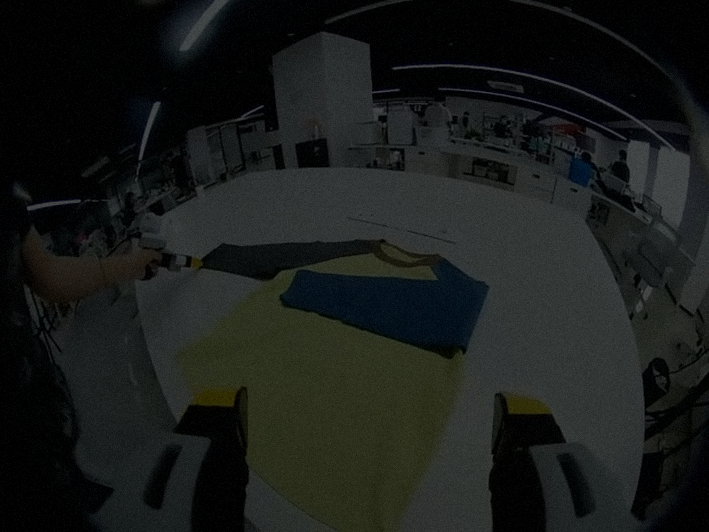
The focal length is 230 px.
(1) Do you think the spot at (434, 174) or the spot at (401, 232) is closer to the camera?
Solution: The spot at (401, 232)
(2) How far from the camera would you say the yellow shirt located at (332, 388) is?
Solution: Around 245 mm
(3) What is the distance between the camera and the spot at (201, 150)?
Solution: Around 4011 mm
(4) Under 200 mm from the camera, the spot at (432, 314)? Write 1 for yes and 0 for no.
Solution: 0
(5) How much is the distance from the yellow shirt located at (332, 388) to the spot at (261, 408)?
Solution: Around 89 mm
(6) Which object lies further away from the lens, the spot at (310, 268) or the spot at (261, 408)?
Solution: The spot at (310, 268)
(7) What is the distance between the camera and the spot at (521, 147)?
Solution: Around 3990 mm
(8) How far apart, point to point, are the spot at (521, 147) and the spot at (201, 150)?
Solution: Around 7841 mm
